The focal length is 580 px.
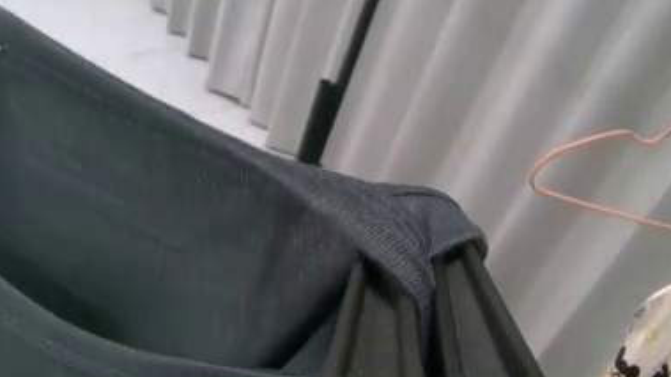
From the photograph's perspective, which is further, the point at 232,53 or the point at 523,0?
the point at 232,53

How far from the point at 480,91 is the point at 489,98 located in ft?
0.13

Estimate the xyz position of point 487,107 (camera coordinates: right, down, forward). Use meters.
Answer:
(0.383, -0.204, 1.440)

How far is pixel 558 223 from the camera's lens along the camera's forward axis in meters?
1.32

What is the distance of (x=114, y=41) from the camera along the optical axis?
2.35 m

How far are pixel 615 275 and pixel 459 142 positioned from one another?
0.53 meters

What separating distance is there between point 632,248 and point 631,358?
80.8 centimetres

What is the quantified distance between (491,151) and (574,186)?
0.790 ft

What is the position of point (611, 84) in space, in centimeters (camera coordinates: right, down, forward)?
(56.8, -21.5, 116.6)

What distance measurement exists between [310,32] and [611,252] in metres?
1.15

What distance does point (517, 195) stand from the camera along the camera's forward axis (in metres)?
1.39

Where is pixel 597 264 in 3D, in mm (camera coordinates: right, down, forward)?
(584, 169, 1238)

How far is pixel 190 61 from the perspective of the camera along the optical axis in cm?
242.2

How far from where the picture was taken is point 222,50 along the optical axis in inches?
87.47

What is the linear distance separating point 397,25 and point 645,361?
1.29m

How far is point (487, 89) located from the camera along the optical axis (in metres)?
1.44

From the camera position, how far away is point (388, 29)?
64.35 inches

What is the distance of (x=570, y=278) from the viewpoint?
1305mm

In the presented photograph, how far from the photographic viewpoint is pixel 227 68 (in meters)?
2.24
